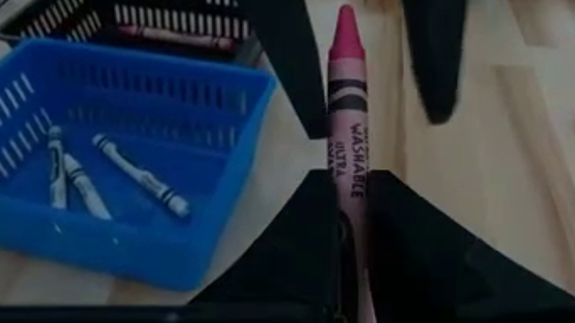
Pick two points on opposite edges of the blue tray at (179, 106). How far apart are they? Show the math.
Physical size ≈ 11.6 cm
Edges: (45, 256), (96, 47)
Size in the image = √((96 − 45)² + (256 − 47)²) = 215 px
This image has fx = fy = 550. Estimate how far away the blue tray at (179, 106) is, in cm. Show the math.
Distance = focal length × physical size / size in the image = 550 × 11.6 / 215 = 29.7 cm
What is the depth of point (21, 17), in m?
0.343
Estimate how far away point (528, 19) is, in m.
0.446
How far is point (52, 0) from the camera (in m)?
0.370
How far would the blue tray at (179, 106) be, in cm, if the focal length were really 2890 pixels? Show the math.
Distance = focal length × physical size / size in the image = 2890 × 11.6 / 215 = 155.9 cm
